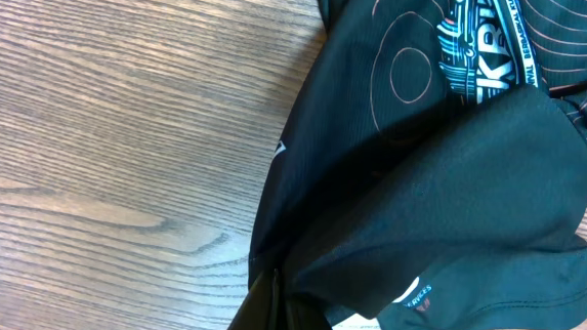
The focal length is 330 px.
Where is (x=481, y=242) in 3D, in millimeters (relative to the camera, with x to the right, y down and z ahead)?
(105, 43, 188)

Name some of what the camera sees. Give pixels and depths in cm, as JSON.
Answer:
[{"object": "black fabric", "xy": [446, 188], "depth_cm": 17.0}]

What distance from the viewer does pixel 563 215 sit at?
0.19m

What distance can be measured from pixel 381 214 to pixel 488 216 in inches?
2.47

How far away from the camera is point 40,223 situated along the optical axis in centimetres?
22.0

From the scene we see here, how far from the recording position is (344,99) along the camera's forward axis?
179 mm

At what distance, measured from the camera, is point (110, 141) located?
203mm

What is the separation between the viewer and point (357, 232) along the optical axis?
159 millimetres

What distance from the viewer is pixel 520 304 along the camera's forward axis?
0.683 feet

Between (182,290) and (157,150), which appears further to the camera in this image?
(182,290)

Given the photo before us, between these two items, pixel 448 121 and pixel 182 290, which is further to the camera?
pixel 182 290

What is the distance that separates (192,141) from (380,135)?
111mm

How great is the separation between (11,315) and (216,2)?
10.69 inches

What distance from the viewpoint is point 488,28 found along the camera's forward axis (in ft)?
0.57

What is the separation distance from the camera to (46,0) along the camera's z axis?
18.4 centimetres

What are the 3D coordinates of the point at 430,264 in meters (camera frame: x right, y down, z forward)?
(0.079, 0.058, 0.194)

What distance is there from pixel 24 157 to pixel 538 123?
0.993 ft

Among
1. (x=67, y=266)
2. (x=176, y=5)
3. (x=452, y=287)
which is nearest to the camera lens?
(x=176, y=5)
